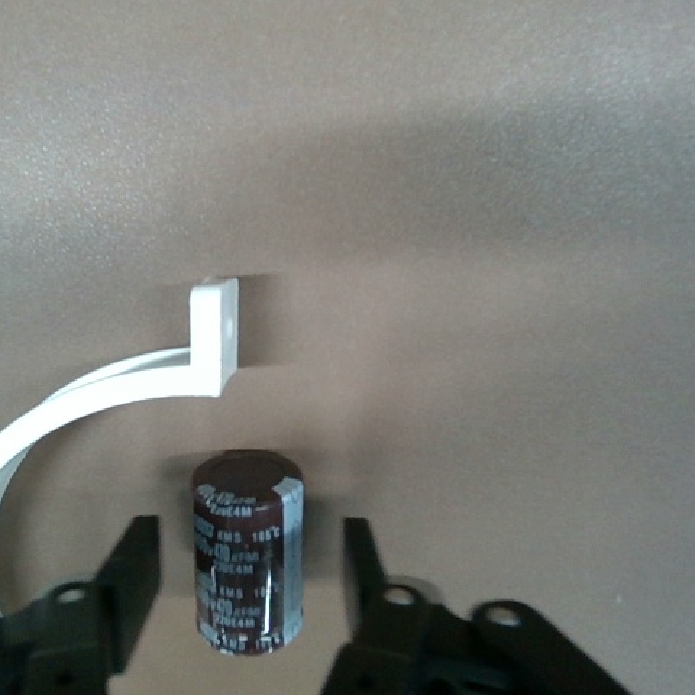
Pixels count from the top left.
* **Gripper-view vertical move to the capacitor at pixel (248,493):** up
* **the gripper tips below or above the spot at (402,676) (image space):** above
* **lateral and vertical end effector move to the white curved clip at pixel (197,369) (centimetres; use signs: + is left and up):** (0.9, 6.2)
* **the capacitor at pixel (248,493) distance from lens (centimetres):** 13.7
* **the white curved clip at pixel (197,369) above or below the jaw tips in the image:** above
